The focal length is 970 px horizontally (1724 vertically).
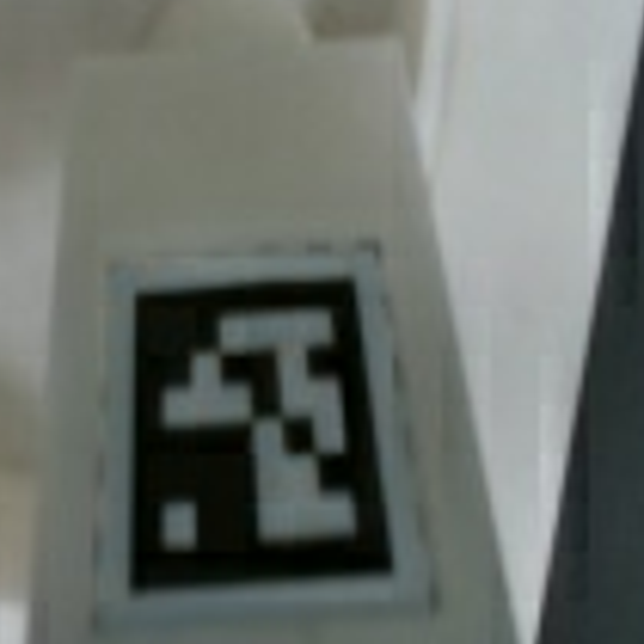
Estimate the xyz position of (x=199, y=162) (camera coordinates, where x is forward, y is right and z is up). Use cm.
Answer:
(9.1, -1.2, 0.9)

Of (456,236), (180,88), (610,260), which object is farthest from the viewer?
(610,260)

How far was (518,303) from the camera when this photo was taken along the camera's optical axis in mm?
119

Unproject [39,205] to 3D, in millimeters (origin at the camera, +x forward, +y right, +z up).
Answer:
(134, -40, 9)

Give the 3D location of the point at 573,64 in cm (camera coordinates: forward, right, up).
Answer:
(11.3, 2.8, 1.6)

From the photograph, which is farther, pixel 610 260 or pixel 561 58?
pixel 610 260

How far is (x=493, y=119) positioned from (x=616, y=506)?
0.06m

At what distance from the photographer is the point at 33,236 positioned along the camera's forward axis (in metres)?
0.14

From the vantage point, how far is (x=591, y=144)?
115 millimetres

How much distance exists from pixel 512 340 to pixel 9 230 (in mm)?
69

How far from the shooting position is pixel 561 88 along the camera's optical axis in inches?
4.47

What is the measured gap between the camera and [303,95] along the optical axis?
96mm

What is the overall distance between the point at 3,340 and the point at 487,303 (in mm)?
68

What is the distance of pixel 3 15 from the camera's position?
0.13 meters

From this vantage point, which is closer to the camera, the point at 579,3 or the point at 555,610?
the point at 579,3

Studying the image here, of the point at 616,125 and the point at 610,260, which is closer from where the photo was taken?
the point at 616,125

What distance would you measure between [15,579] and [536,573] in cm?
6.9

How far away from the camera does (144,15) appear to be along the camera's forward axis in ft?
0.42

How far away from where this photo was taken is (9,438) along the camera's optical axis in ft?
0.46

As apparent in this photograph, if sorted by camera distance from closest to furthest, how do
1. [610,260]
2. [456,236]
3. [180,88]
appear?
[180,88], [456,236], [610,260]

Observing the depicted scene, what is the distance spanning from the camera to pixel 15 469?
0.14m

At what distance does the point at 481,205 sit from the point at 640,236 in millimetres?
45
